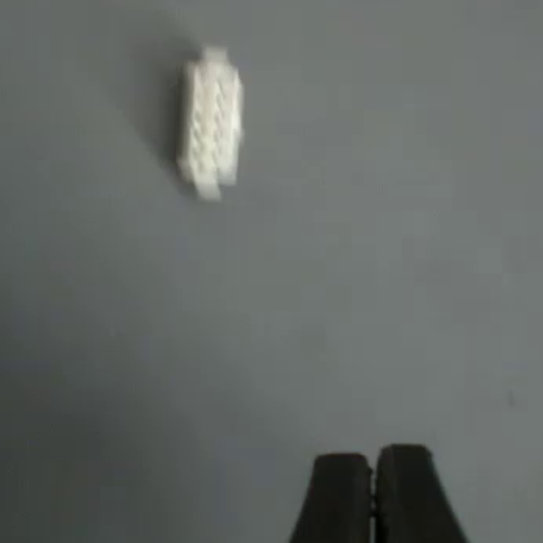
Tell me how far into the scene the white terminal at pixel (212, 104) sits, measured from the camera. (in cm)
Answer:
23.1 centimetres
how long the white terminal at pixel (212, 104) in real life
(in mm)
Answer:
38 millimetres
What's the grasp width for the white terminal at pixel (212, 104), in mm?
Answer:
14 millimetres
